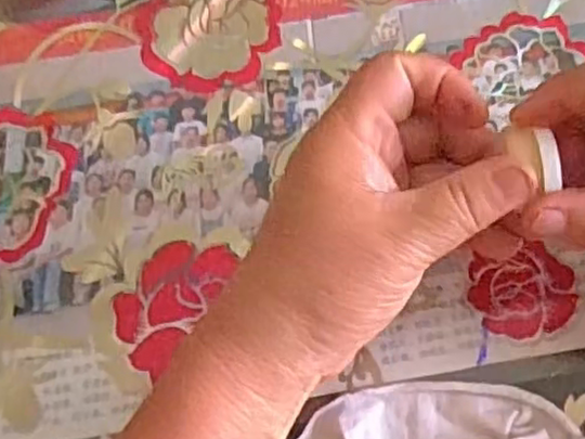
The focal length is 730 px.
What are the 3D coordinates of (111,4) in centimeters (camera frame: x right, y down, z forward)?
(-9.1, -11.0, 37.9)

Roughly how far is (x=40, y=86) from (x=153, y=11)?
2.51 inches

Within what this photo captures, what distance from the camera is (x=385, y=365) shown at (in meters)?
0.292

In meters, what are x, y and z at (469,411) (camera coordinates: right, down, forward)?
(0.068, 0.073, 0.279)

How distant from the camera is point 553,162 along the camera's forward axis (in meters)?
0.230

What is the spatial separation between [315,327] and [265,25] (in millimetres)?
184

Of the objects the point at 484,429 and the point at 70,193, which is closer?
the point at 484,429

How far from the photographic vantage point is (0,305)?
329 mm

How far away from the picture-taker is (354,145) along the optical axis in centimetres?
23.4

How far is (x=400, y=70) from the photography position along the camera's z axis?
9.64 inches

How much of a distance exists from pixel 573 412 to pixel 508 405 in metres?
0.025

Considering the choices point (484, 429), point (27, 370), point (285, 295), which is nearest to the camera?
point (285, 295)

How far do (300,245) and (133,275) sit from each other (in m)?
0.119

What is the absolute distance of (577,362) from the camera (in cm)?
28.0

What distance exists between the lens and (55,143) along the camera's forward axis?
35.2cm

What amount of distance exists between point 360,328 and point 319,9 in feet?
0.611

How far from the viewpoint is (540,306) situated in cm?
28.8

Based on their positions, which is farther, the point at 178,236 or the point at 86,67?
the point at 86,67

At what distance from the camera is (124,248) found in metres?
0.329

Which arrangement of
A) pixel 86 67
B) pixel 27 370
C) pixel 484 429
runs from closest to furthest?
1. pixel 484 429
2. pixel 27 370
3. pixel 86 67

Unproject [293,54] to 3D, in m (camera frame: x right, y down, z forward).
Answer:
(0.001, -0.080, 0.351)

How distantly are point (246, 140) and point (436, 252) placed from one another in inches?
5.35

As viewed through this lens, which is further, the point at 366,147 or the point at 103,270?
the point at 103,270
